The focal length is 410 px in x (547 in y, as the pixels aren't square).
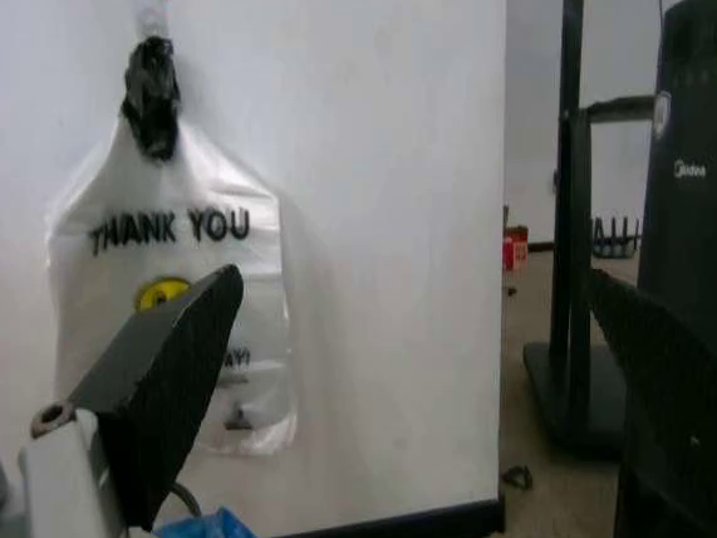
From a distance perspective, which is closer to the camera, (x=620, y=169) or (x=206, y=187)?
(x=206, y=187)

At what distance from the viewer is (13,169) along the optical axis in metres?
0.549

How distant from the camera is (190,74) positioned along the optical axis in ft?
1.846

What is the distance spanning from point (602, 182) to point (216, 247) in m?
2.611

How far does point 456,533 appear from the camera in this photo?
698 millimetres

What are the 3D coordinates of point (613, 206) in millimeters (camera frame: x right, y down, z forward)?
(1600, -292, 2522)

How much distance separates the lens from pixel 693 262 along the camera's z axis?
1.486ft

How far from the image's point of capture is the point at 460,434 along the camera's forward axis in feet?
2.251

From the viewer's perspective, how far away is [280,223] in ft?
1.859

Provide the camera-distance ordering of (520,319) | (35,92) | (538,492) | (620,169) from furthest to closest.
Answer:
(620,169), (520,319), (538,492), (35,92)

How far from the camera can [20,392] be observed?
1.913 ft

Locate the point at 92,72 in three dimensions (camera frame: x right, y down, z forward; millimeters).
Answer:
(-353, -195, 547)

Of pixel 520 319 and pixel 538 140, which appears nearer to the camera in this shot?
pixel 520 319

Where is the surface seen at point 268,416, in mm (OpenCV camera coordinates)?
(-125, 153, 568)

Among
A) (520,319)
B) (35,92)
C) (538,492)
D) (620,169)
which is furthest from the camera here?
(620,169)

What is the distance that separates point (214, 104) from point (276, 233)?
163 mm

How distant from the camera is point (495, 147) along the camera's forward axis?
2.067ft

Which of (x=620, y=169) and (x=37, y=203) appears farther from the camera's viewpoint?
(x=620, y=169)

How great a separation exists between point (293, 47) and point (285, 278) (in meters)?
0.247

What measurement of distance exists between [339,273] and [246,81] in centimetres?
24.3

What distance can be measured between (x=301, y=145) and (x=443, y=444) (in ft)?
1.410

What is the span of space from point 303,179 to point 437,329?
27.5 centimetres

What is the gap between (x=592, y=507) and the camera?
0.743 meters
